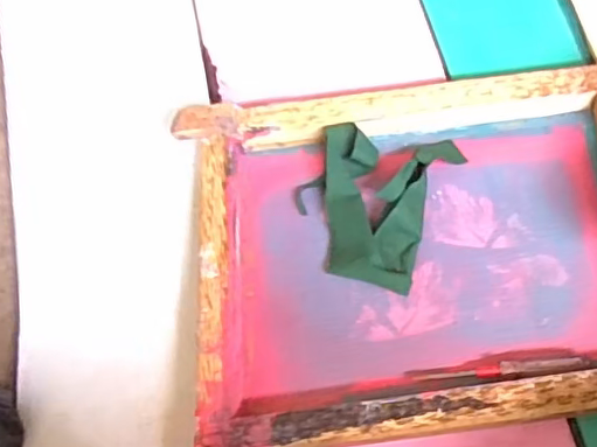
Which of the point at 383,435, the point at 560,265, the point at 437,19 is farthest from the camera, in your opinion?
the point at 437,19

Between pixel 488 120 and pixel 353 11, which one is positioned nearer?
pixel 488 120

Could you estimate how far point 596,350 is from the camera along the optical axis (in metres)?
0.588

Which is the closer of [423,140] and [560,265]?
[560,265]

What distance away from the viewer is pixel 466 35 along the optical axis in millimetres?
781

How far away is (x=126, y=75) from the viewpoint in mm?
845

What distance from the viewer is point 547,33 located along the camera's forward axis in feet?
2.472

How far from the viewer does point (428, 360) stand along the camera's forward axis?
2.056 ft

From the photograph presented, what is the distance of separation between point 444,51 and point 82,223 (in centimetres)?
45.2

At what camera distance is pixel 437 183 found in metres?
0.698

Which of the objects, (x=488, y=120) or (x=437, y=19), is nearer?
(x=488, y=120)

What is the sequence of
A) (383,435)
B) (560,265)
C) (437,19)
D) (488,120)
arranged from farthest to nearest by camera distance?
(437,19) > (488,120) > (560,265) > (383,435)

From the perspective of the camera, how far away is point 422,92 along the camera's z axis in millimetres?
720

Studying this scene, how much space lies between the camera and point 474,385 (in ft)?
1.894

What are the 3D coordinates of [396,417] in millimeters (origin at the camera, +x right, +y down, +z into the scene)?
(90, 175, 578)

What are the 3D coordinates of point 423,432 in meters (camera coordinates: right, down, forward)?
(0.112, 0.187, 0.567)

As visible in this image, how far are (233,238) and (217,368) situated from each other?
13.9 centimetres

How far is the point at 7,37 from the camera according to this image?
0.894 m

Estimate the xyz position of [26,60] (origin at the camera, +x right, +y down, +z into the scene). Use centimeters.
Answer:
(-31.1, -19.1, 87.4)

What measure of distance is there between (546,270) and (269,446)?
31.9cm

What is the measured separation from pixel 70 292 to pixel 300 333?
251 millimetres

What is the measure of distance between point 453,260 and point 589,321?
0.491 ft

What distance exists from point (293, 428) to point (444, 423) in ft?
0.446
